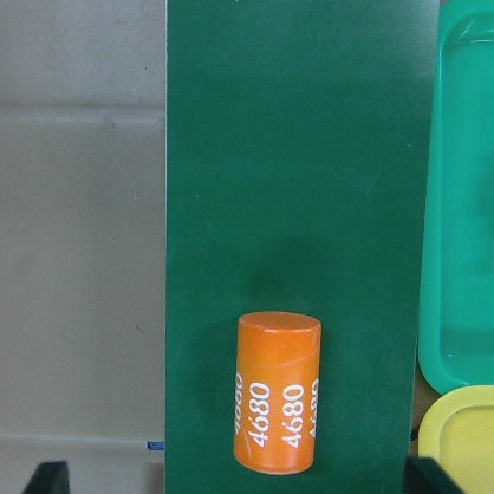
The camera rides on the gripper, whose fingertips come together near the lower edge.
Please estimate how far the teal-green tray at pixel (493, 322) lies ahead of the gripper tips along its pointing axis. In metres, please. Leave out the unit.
0.225
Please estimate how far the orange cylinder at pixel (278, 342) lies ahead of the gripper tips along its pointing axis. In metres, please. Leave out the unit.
0.128
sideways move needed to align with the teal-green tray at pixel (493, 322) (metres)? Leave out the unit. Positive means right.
+0.199
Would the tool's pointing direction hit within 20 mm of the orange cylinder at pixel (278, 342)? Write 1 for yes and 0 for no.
0
